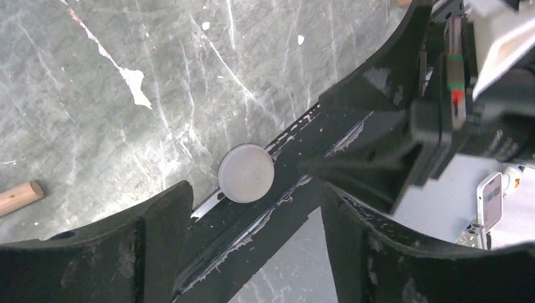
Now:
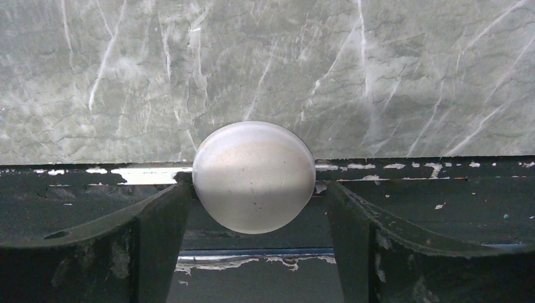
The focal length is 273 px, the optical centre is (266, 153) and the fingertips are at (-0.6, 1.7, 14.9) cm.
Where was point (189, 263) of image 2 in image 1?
[248, 235]
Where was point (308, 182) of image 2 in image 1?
[267, 157]
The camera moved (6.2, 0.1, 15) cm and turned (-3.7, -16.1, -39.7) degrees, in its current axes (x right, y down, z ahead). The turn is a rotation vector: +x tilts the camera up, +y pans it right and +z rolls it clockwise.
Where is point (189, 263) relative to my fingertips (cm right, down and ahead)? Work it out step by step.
In image 1: (248, 235)
Lens distortion: small
With the camera's turn undone = (248, 235) rotated by (3.7, 16.1, 39.7) degrees = (277, 213)
Shift in x = 277 − 189 = 88 px
Pixels from centre = 277 − 266 = 11 px
Depth = (focal length × move right − pixels from centre × move ahead) / shift = (273 × 6.2 − 11 × 15) / 88 = (1692.6 − 165) / 88 = 1527.6 / 88 = 17.4 cm
Right of the camera = (x − centre x) × depth / focal length = (189 − 266) × 17.4 / 273 = -4.9 cm
Down from the camera = (y − centre y) × depth / focal length = (263 − 153) × 17.4 / 273 = 7.0 cm
From the fingertips = (right, down, depth) − fingertips = (-4.9, 7.0, 17.4) − (-0.6, 1.7, 14.9) = (-4.3, 5.3, 2.5) cm
Would the fingertips close on that exact spot? no
